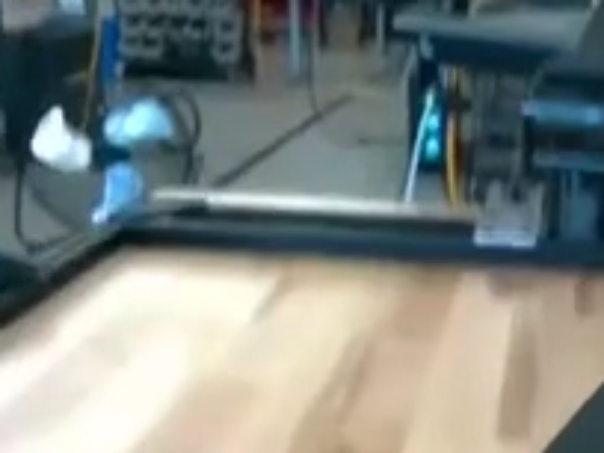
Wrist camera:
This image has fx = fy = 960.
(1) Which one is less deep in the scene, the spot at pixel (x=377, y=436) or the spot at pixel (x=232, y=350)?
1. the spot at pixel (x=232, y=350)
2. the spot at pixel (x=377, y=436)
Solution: 2
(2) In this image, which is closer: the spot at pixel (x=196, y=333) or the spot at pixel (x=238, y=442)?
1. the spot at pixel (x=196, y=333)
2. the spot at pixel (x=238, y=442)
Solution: 2
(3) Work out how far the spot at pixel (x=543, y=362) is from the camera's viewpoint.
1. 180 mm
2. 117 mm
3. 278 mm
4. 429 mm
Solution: 4
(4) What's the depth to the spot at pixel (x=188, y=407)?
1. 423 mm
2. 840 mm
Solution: 1
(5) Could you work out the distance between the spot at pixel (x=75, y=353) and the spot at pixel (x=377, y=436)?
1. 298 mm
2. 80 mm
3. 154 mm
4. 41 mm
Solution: 3
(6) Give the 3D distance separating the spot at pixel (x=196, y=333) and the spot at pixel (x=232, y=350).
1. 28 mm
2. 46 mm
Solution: 1
